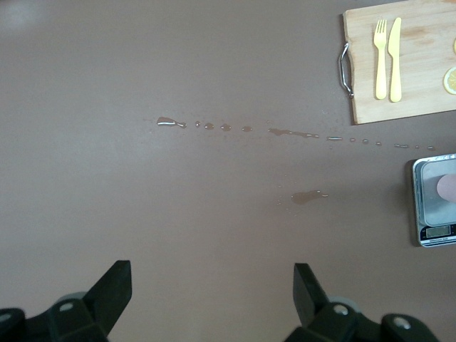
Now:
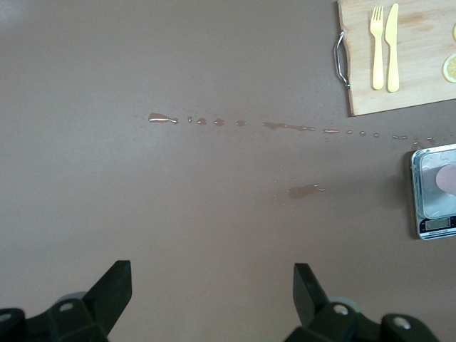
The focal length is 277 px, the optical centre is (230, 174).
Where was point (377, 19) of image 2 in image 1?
[381, 32]
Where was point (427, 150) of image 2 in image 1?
[428, 159]
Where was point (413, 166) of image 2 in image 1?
[414, 174]
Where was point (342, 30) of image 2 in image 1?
[347, 41]
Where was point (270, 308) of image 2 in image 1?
[271, 312]
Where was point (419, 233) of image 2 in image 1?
[419, 240]
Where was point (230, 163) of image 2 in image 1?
[235, 167]
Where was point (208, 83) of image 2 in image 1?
[216, 89]
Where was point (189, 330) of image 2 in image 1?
[190, 333]
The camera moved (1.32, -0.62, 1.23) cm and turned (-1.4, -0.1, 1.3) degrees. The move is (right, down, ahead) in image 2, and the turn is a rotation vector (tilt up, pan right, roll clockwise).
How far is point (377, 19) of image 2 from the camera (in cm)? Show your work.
In image 1: (381, 32)
Lens distortion: small
Without the rotation = (381, 32) rotated by (1.4, 0.1, -1.3) degrees = (380, 20)
Parallax in x = 380 − 377 = 3 px, too small to triangulate
Estimated depth ≈ 55.3 cm
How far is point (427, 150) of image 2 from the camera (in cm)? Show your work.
In image 1: (428, 159)
Lens distortion: small
Without the rotation = (428, 159) rotated by (1.4, 0.1, -1.3) degrees = (429, 148)
Parallax in x = 429 − 427 = 2 px, too small to triangulate
Estimated depth ≈ 57.9 cm
